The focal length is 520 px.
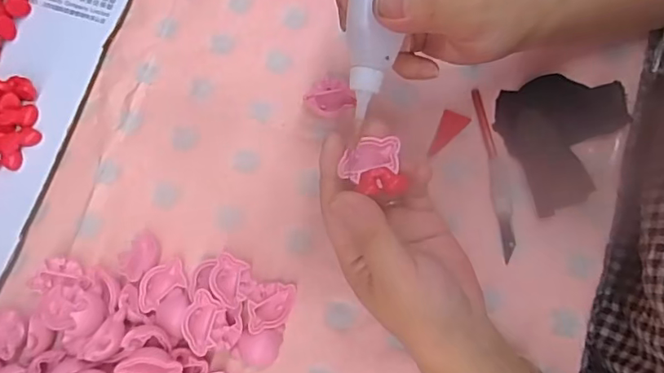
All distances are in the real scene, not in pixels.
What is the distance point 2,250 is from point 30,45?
0.148 m

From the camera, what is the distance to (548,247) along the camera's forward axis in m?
0.348

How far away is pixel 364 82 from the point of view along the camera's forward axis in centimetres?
26.1

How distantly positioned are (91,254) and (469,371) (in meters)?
0.255

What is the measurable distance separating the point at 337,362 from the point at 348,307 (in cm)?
3.5

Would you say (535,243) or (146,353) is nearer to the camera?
(146,353)

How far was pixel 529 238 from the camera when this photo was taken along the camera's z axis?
349mm

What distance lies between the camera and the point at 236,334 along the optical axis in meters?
0.334

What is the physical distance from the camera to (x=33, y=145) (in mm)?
361

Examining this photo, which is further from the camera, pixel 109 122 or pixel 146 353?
pixel 109 122

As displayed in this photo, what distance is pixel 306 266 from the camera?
0.350m

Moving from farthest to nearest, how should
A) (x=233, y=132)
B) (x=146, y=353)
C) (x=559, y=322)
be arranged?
(x=233, y=132) > (x=559, y=322) > (x=146, y=353)

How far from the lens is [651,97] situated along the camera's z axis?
34.2 centimetres

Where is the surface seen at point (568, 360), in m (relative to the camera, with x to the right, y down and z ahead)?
(0.151, 0.111, 0.332)

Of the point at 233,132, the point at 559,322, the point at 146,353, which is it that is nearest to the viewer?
the point at 146,353

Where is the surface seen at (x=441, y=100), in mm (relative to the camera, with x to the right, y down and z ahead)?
(77, -60, 365)

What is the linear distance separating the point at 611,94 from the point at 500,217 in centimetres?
11.6

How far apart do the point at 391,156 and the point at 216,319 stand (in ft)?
0.501

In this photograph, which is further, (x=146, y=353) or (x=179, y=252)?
(x=179, y=252)

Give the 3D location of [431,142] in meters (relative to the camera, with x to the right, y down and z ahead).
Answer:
(0.069, -0.030, 0.360)

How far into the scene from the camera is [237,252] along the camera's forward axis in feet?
1.163

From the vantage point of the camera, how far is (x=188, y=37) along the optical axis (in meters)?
0.390

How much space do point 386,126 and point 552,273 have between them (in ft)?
0.484
